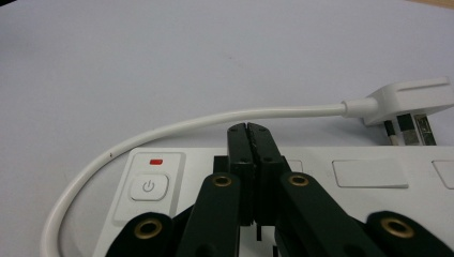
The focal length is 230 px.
Operator: the power button at pixel (150, 184) how wide
I need it in centimeters.
Robot: 1.8 cm.
